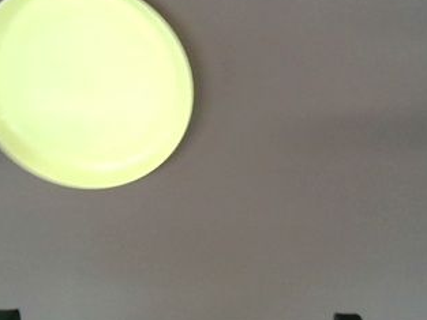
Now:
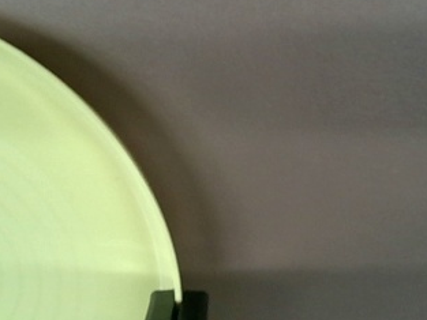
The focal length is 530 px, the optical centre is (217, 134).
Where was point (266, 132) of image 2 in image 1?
[217, 33]
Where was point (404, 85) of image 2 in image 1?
[265, 15]
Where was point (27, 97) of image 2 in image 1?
[131, 21]
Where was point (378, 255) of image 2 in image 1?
[259, 79]
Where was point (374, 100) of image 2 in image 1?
[255, 21]
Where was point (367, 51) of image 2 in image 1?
[252, 4]
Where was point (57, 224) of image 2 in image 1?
[140, 70]
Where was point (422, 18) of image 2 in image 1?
out of view
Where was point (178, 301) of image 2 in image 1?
on the gripper
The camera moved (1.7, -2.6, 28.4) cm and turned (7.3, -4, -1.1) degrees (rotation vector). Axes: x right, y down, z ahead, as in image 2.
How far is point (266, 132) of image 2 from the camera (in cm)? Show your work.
Same point in image 1: (217, 33)
Lens distortion: small
With the camera's turn undone = (217, 33) rotated by (-7.3, 4, 1.1) degrees = (255, 102)
Disparity in y = 102 - 132 = -30 px
Pixels from centre = 102 - 134 = -32 px
Depth = (focal length · move down - pixels from centre · move ahead) / disparity = (530 · (-2.6) - (-32) · 28.4) / (-30) = (-1378 - (-908.8)) / (-30) = -469.2 / (-30) = 15.6 cm
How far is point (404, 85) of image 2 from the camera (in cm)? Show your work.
Same point in image 1: (265, 15)
Lens distortion: small
With the camera's turn undone = (265, 15) rotated by (-7.3, 4, 1.1) degrees = (303, 85)
Disparity in x = 303 - 404 = -101 px
Pixels from centre = 303 - 217 = 86 px
Depth = (focal length · move right - pixels from centre · move ahead) / disparity = (530 · 1.7 - 86 · 28.4) / (-101) = (901 - 2442.4) / (-101) = -1541.4 / (-101) = 15.3 cm
